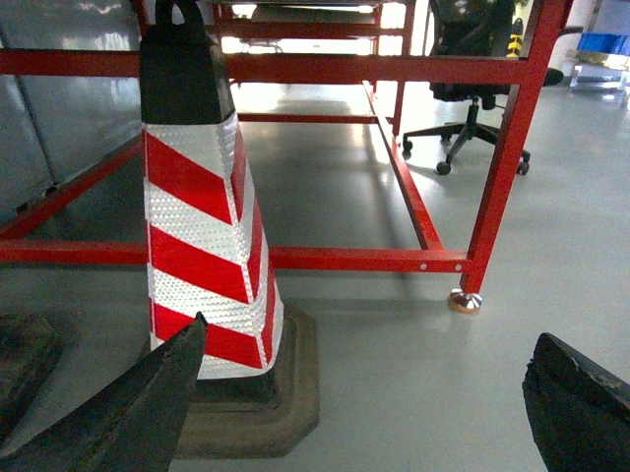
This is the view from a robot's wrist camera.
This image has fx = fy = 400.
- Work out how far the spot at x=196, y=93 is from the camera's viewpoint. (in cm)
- 49.1cm
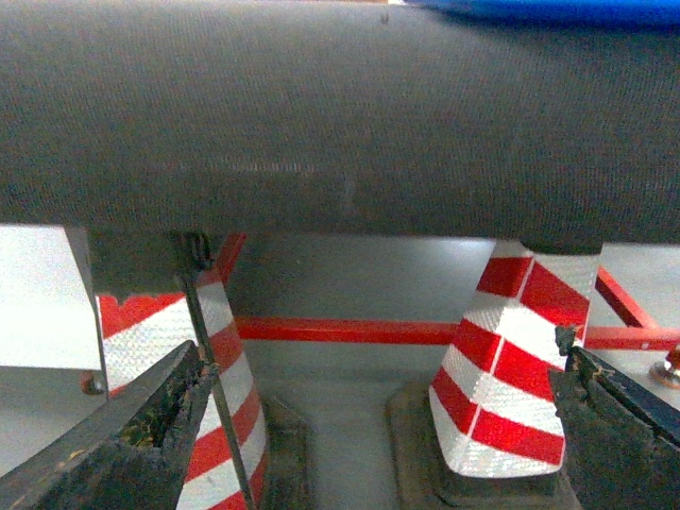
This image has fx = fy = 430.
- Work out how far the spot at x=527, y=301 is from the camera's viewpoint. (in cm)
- 60.3cm
